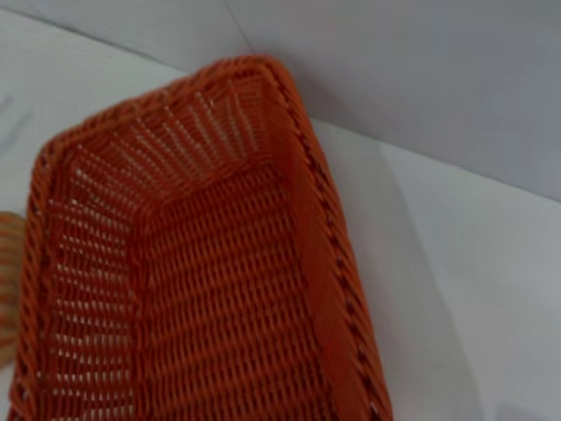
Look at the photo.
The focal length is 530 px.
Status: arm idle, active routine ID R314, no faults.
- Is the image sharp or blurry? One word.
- Blurry
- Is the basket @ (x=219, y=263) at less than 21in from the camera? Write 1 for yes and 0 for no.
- 1
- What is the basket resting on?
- A white surface
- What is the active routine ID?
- R314
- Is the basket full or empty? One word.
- Empty
